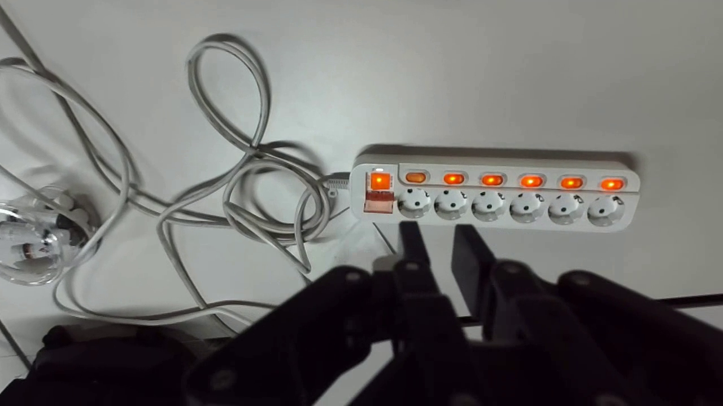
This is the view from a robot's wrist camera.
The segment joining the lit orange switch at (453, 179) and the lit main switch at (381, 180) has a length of 8 cm.
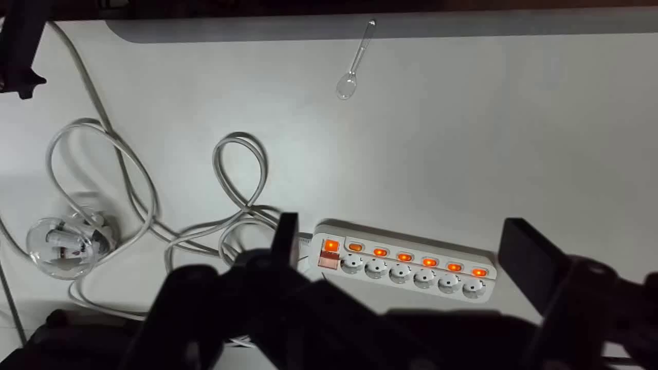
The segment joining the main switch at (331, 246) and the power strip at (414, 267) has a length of 14 cm.
